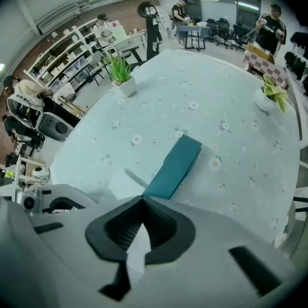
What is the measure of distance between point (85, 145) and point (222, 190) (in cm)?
32.6

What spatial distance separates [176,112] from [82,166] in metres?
0.27

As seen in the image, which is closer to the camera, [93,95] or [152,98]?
[152,98]

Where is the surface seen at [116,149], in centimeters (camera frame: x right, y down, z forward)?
(-8.1, -1.1, 18.4)

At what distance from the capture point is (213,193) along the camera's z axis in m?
0.13

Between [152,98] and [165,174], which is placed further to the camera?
[152,98]

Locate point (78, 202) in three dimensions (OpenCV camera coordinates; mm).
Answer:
(-110, 74, 99)

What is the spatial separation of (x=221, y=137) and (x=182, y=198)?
130 mm

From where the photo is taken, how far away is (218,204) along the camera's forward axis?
120 millimetres

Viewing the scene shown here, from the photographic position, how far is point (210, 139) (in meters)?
0.15

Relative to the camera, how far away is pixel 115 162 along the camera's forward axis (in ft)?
0.57

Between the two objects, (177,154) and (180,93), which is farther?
(180,93)

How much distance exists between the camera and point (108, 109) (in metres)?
0.23

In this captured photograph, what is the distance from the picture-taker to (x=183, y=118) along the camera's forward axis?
174 mm

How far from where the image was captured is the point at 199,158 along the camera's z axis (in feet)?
0.48

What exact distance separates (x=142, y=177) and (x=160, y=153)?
2.15 inches

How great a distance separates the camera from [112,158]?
7.04 inches
